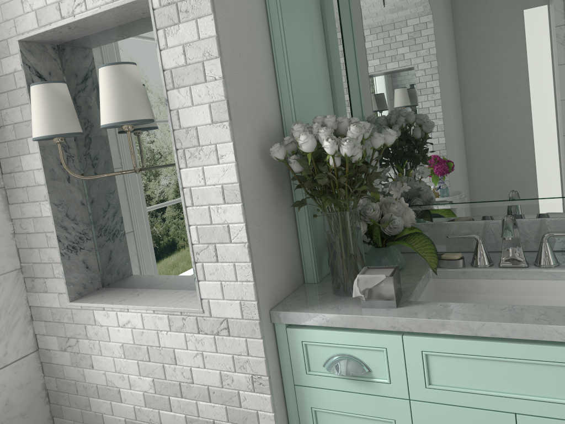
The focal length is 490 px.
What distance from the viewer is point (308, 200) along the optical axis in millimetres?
1898

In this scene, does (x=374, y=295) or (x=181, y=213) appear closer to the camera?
(x=374, y=295)

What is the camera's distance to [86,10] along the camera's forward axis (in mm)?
1761

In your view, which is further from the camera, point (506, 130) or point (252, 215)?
point (506, 130)

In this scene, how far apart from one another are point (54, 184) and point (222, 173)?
87cm

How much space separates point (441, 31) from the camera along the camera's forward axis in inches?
77.6

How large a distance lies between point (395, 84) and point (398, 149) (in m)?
0.28

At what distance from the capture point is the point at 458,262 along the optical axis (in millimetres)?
1868

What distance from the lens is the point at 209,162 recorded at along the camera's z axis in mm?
1623

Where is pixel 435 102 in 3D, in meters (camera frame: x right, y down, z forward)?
(0.63, -0.37, 2.03)

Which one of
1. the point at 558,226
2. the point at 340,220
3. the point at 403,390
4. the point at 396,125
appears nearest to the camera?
the point at 403,390

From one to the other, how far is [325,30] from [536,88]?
89 centimetres

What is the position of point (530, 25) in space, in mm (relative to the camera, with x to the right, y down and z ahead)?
(928, -620, 1829)

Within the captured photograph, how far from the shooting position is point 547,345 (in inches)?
52.0

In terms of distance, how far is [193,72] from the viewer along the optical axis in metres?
1.59

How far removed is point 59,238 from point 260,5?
4.11ft

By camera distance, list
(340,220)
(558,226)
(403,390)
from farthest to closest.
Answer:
(558,226)
(340,220)
(403,390)

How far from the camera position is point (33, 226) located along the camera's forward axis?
2098mm

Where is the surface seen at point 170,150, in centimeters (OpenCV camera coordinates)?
(-44, -16, 192)

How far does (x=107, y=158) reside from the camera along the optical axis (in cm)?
208

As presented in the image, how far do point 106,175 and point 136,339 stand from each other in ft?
2.16

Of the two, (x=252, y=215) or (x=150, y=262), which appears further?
(x=150, y=262)

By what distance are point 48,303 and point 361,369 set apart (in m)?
1.40
